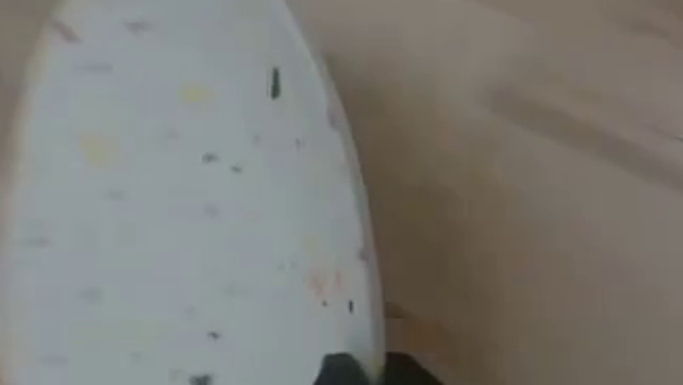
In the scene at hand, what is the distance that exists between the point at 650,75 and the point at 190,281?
113 millimetres

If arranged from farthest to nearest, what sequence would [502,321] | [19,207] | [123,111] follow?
[19,207]
[123,111]
[502,321]

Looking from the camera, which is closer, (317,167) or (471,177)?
(317,167)

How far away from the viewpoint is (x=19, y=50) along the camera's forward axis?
282 mm

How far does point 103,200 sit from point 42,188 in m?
0.025

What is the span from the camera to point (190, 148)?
0.547 feet

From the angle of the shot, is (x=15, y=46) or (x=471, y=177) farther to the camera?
(x=15, y=46)

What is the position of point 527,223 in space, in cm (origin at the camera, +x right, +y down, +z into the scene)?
(4.0, 0.7, 15.0)

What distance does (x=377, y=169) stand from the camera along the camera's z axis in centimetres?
17.5

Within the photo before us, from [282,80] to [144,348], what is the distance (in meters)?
0.083

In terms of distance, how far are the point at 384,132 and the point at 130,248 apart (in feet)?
0.245

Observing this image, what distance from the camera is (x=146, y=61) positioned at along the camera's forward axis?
0.173 meters

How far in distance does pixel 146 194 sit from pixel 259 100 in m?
0.051

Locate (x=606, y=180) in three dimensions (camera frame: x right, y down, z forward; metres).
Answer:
(0.054, -0.002, 0.143)

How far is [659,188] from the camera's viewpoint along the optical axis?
0.137m

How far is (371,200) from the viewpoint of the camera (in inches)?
6.87

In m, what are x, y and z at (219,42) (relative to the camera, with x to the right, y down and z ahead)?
(-0.027, -0.033, 0.154)

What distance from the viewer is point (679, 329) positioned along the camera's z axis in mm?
130

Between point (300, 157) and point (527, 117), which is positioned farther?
point (527, 117)

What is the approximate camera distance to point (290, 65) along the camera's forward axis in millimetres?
134

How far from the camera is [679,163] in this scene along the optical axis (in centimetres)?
13.6

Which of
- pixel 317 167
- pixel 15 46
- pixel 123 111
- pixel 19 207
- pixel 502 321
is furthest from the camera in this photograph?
pixel 15 46

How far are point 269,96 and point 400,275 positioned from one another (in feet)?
0.177
